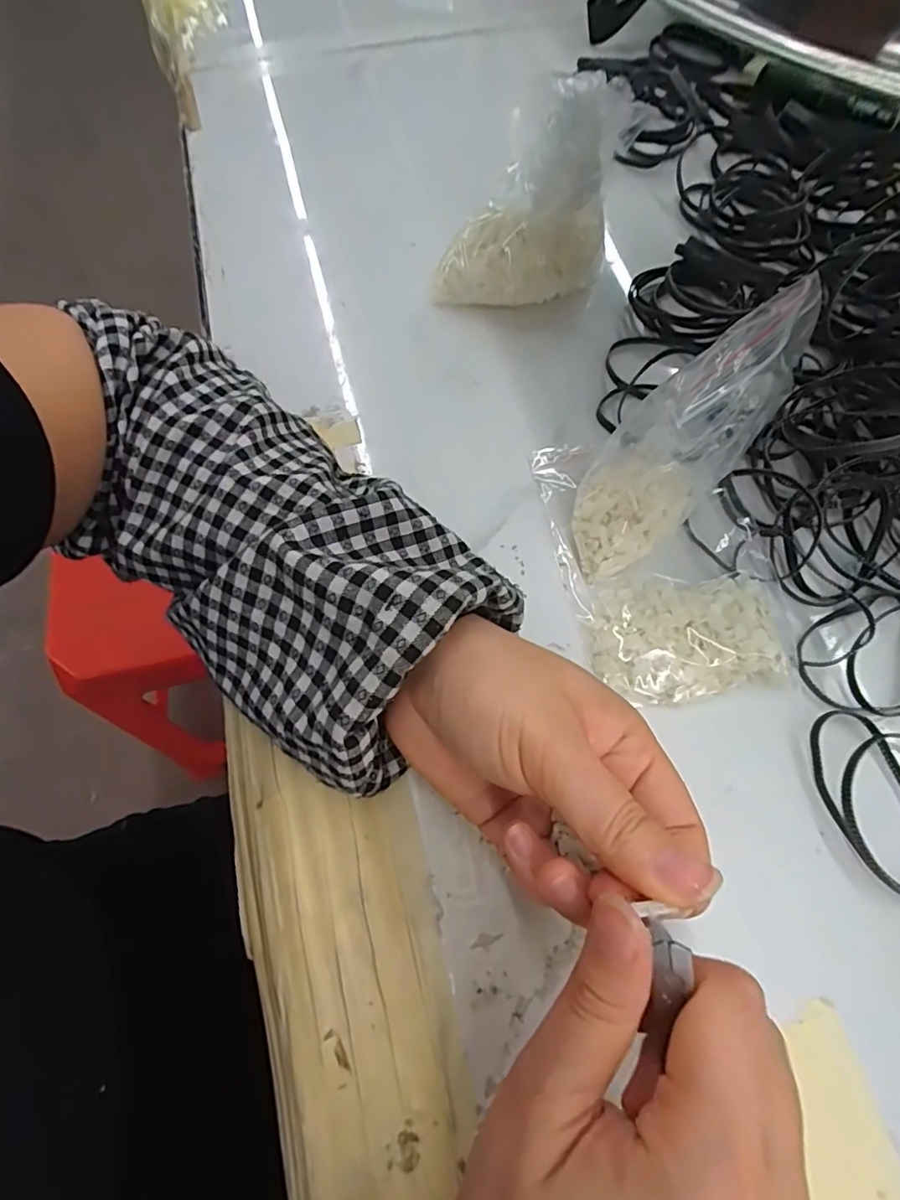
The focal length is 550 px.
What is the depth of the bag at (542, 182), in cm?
30.7
